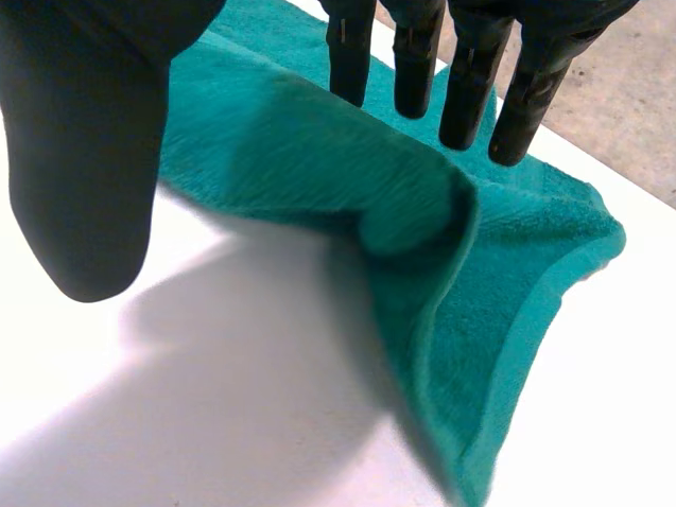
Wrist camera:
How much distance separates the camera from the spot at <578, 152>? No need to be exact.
about 0.56 m
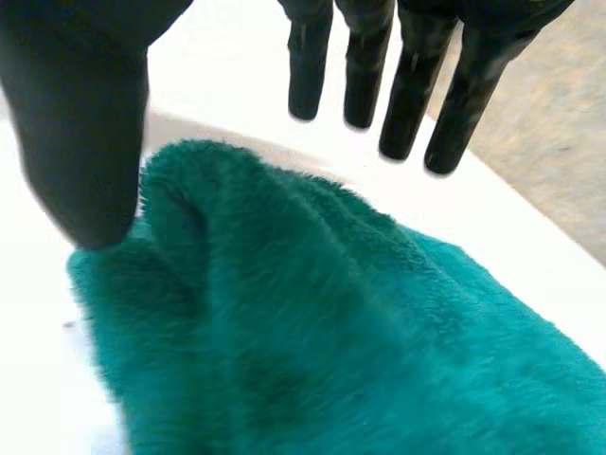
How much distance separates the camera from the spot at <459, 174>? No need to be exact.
about 0.56 m
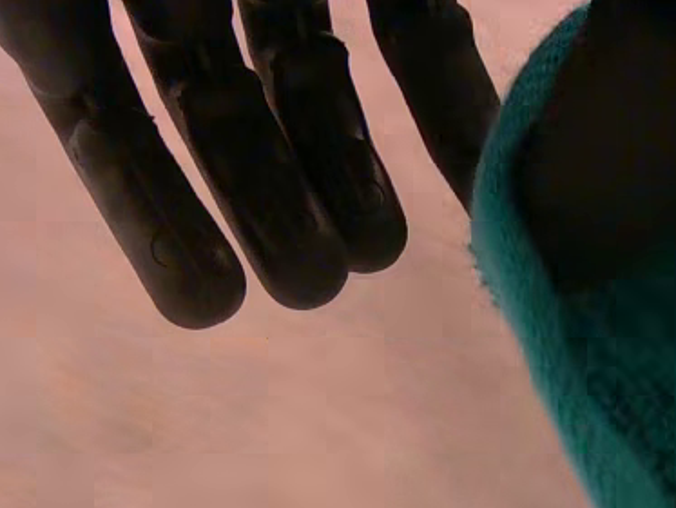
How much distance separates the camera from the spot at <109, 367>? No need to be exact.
about 0.65 m
